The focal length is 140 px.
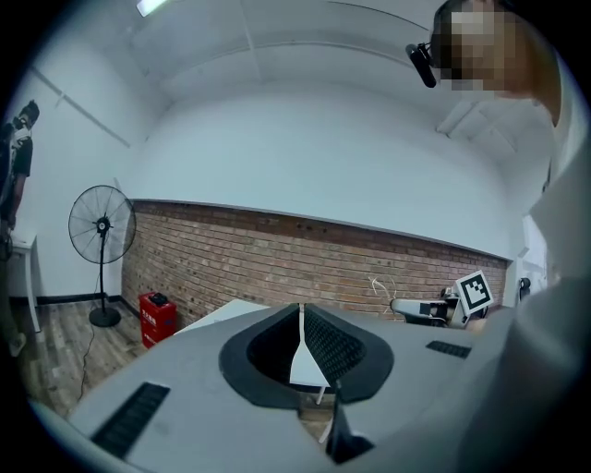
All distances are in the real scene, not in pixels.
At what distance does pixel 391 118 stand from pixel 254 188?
151.3cm

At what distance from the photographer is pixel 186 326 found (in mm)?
955

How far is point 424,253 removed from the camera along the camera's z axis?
94.9cm

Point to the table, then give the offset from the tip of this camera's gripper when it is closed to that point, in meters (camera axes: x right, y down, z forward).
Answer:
[223,315], offset (-0.436, 0.403, 0.572)

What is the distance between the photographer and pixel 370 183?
0.917 metres

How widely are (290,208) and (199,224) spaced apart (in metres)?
0.838

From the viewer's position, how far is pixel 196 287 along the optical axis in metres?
1.002

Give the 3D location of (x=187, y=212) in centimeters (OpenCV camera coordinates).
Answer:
(-104.0, -22.8, 111.4)

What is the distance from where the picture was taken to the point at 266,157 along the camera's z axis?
98.7cm

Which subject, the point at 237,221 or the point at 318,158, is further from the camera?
the point at 237,221

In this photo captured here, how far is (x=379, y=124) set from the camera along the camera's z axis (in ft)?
3.248

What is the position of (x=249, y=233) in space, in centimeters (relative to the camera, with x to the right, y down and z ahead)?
(-37.1, -2.2, 104.9)

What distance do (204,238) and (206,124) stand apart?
1.253 meters

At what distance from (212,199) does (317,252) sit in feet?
2.938

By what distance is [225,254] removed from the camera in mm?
1033

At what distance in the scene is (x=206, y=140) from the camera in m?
1.067
